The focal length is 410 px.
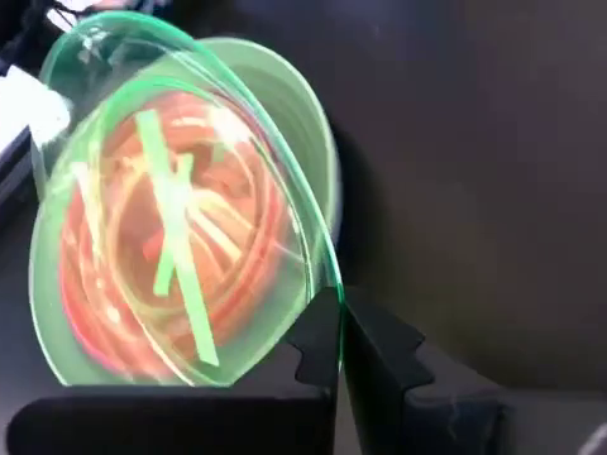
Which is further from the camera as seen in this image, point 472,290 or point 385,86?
point 385,86

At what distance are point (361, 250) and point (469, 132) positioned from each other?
0.306ft

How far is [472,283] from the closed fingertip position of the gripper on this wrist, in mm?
133

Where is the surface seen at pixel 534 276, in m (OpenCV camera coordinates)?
(0.114, 0.024, 0.203)

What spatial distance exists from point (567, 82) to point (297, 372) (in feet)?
0.774

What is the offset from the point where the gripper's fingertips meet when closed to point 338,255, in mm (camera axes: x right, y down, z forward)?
(13, -3, 144)

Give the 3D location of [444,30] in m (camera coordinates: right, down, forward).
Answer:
(0.091, -0.126, 0.264)

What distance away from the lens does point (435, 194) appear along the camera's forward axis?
0.777 feet

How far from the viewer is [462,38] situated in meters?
0.257

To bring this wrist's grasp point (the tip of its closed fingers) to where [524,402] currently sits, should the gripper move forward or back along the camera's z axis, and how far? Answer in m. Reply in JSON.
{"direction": "back", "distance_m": 0.075}

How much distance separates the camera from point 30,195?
0.442 metres

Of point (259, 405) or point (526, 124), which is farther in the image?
point (526, 124)

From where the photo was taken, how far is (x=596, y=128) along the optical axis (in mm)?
208

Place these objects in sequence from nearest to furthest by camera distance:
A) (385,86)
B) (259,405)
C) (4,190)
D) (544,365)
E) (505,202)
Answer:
(259,405) → (544,365) → (505,202) → (385,86) → (4,190)

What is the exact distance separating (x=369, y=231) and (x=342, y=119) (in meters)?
0.084

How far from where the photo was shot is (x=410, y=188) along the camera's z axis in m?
0.245

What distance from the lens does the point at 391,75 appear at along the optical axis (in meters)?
0.273

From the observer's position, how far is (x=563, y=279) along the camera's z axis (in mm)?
197

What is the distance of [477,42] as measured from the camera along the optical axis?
251mm

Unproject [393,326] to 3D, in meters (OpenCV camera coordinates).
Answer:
(0.018, 0.020, 0.081)

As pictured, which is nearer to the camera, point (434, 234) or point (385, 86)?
point (434, 234)

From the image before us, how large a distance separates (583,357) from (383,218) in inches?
4.70

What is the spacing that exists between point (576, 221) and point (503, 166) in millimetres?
45

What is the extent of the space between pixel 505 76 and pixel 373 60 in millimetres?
87

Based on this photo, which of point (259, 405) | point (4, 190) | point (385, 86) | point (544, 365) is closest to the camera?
point (259, 405)

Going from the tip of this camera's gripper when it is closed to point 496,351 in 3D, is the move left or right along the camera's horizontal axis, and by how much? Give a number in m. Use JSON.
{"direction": "right", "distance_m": 0.086}

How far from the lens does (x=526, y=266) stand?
206 mm
